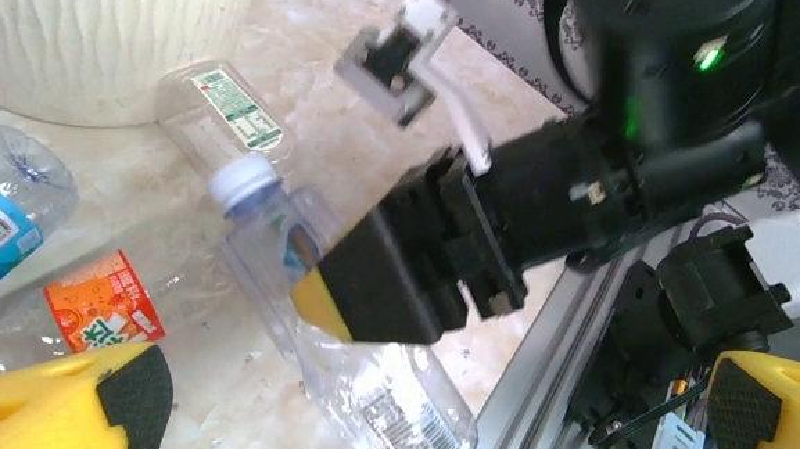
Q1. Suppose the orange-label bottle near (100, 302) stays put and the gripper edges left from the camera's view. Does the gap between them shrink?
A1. yes

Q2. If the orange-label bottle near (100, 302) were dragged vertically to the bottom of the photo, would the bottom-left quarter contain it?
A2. yes

